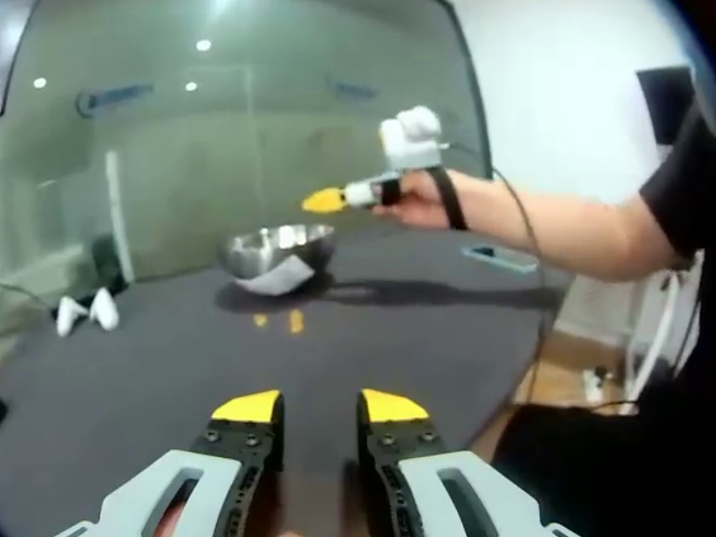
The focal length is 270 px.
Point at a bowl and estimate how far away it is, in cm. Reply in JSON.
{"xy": [269, 260], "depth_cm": 34.5}
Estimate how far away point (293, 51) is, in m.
0.671
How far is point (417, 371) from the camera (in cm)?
20.9
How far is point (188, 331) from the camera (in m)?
0.319
